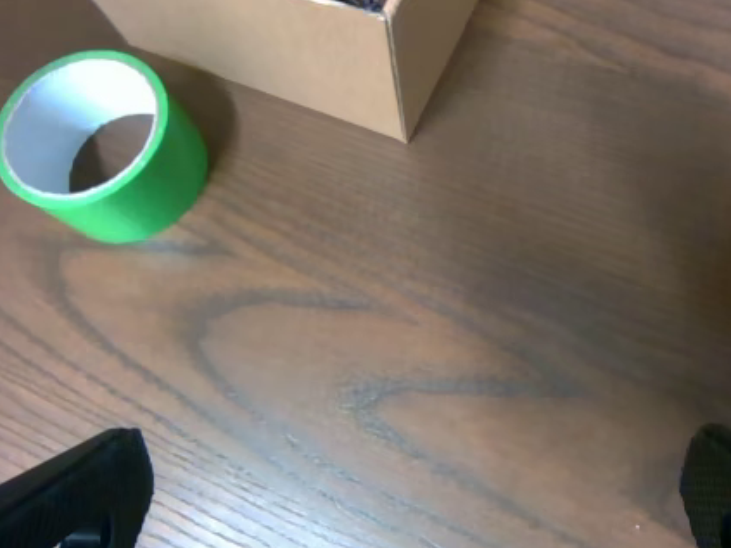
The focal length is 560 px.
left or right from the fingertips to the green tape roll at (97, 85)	left
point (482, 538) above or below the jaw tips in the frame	below
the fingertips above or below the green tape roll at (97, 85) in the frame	below
